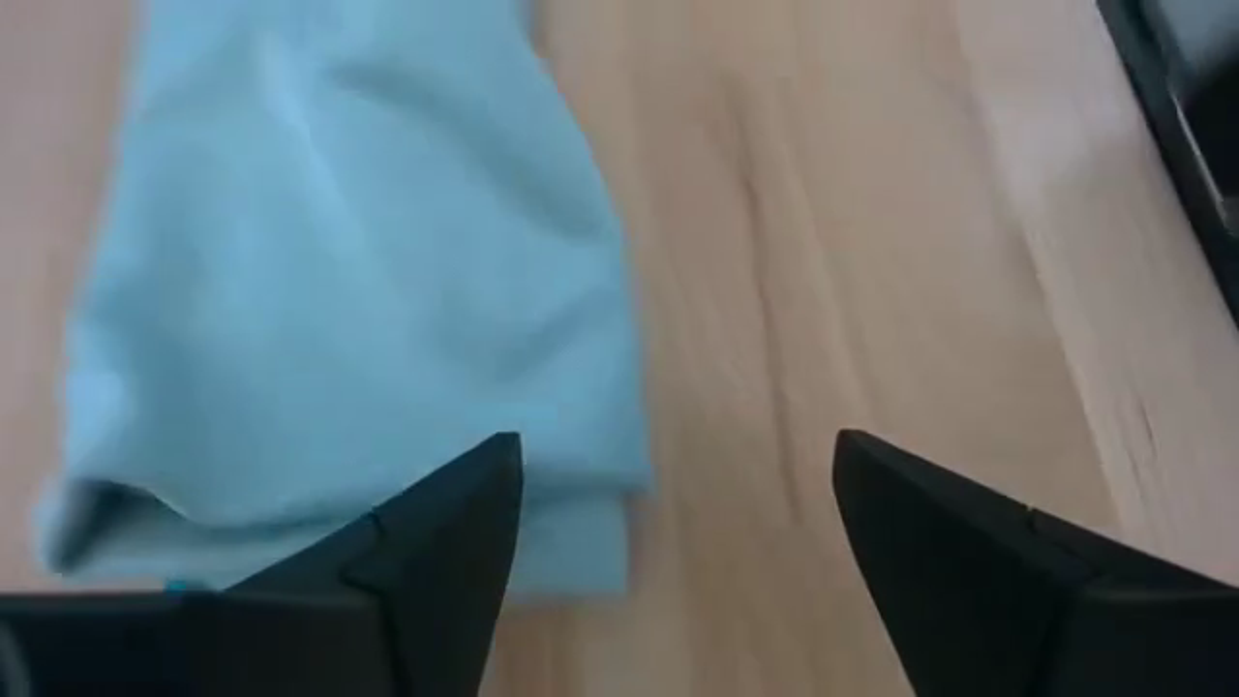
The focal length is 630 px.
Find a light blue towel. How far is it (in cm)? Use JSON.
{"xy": [355, 303], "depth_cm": 13.5}
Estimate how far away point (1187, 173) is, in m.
0.15
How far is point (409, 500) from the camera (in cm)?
7.7
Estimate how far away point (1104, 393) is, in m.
0.14
